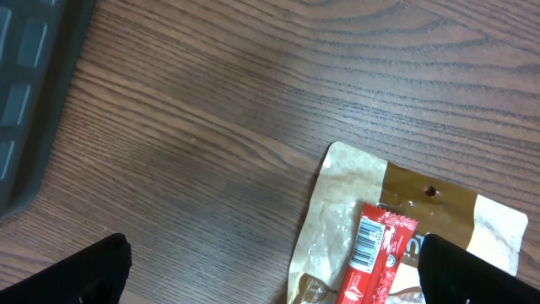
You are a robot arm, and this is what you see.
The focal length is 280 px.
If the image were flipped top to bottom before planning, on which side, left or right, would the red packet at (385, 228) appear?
right

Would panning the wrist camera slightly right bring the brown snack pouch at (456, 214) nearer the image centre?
yes

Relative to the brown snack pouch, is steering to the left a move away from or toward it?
away from

